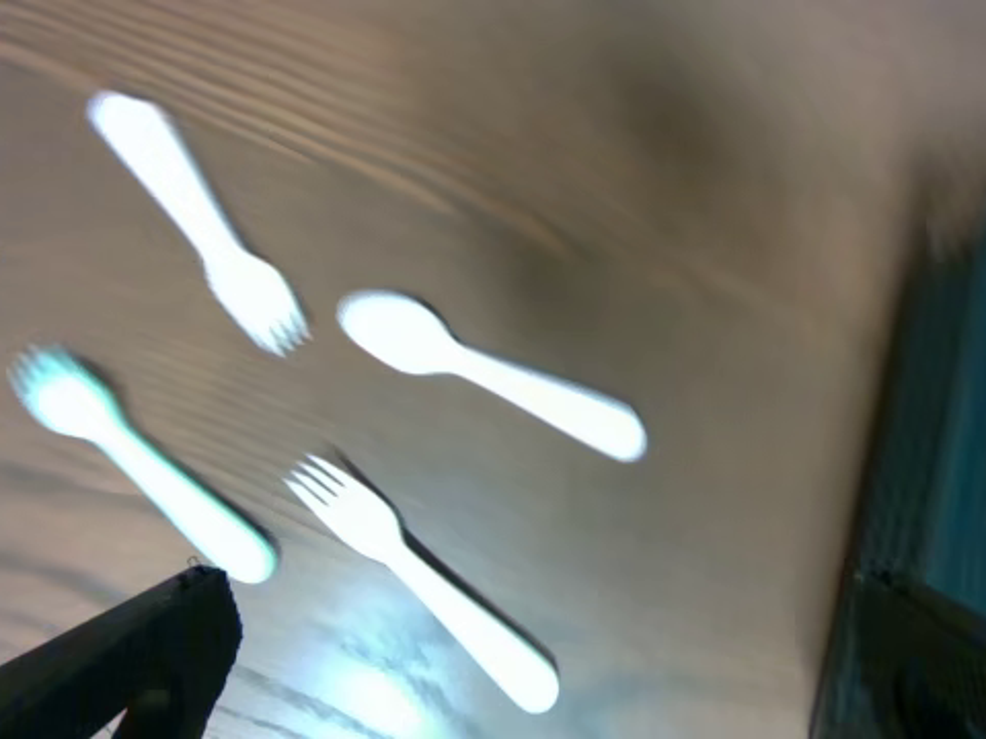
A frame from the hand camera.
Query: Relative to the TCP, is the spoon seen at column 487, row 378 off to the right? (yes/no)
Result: No.
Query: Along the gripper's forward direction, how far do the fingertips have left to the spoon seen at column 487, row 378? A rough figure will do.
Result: Looks like 0.23m.
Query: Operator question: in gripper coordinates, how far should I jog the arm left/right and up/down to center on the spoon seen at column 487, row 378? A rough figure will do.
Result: It's 0.02m left and 0.08m down.
